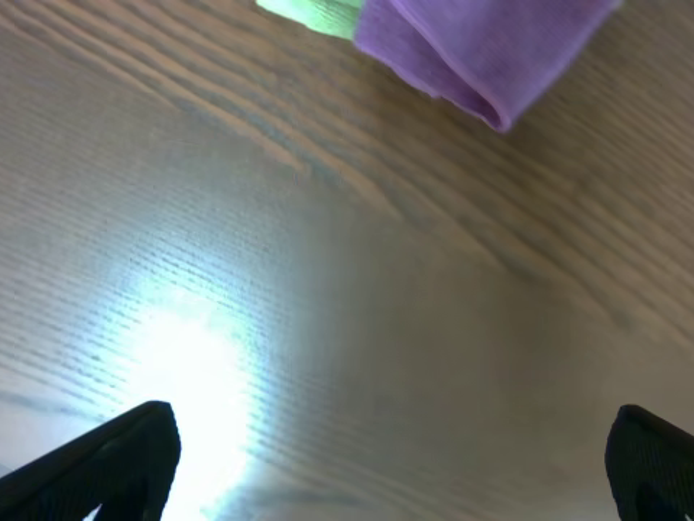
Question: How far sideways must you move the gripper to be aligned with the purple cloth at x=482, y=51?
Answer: 0.042 m to the right.

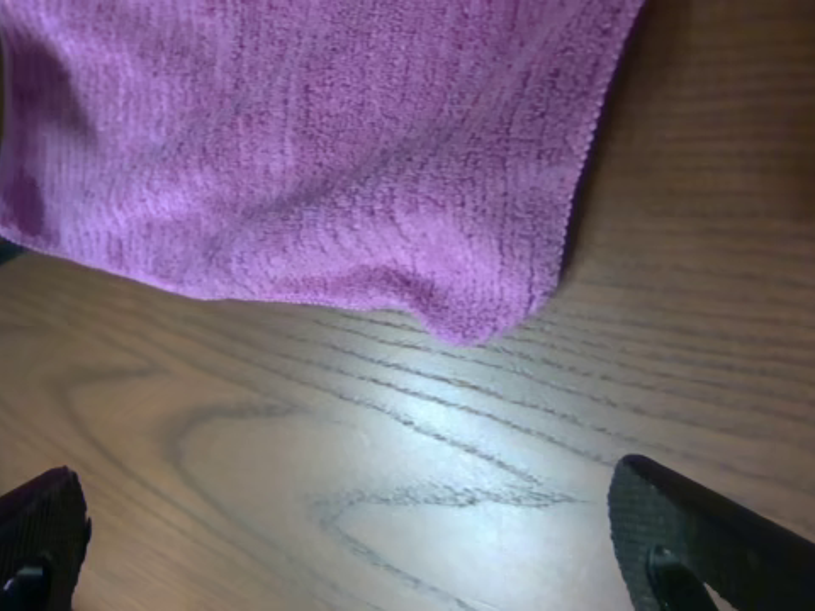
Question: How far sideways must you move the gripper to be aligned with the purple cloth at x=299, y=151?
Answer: 0.014 m to the left.

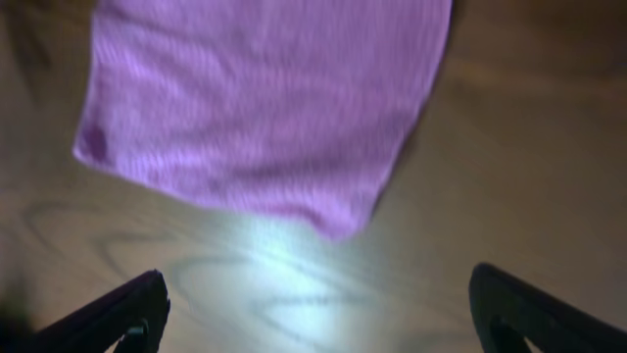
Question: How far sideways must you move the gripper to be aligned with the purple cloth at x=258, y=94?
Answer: 0.045 m to the left.

